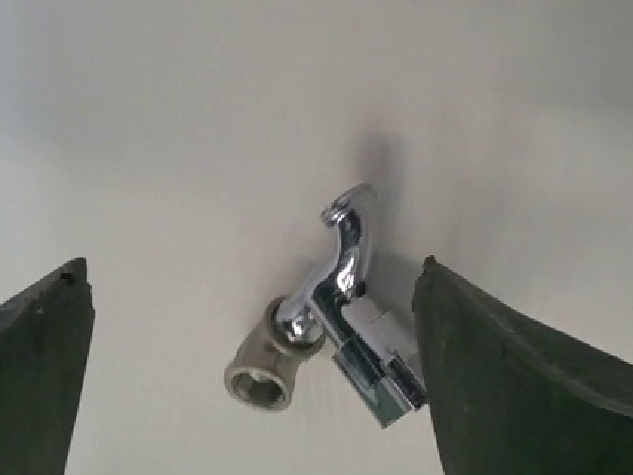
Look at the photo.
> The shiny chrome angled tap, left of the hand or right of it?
Right!
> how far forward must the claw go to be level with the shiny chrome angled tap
2.7 centimeters more.
